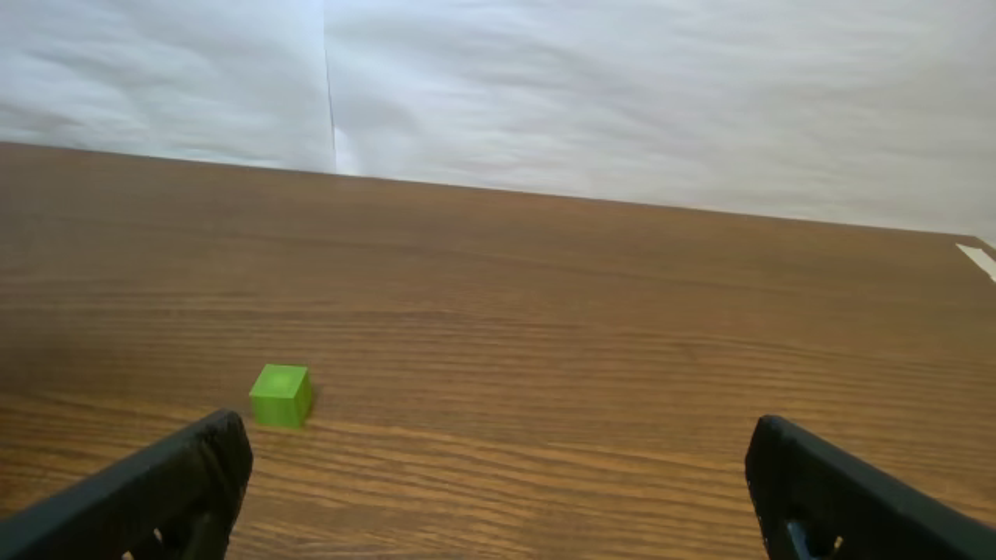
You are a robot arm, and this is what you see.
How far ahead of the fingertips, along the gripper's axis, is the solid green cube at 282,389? 15.9 cm.
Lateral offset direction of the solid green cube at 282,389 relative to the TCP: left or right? It's left for the solid green cube at 282,389.
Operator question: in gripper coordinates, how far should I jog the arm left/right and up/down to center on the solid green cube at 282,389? It's 12.9 cm to the left and 12.2 cm down.
